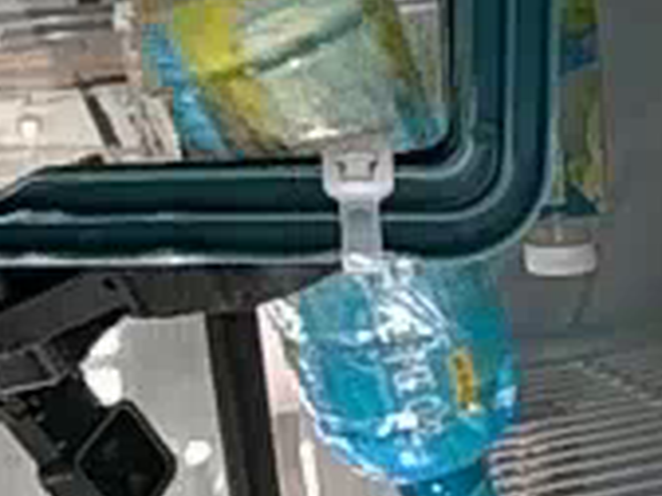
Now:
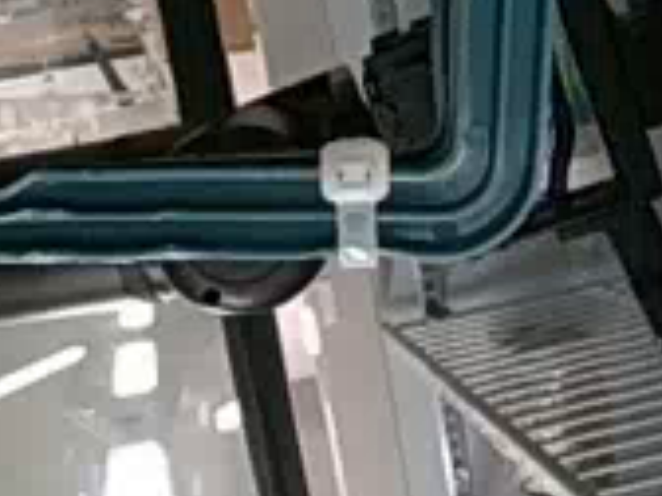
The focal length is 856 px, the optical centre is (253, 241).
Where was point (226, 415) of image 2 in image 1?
[196, 449]
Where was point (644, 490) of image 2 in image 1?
out of view
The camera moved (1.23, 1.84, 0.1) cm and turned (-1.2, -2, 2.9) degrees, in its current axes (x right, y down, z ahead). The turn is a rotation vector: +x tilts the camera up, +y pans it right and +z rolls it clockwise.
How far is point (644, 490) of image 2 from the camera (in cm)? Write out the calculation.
In image 1: out of view, so can't triangulate
Depth ≈ 33.6 cm
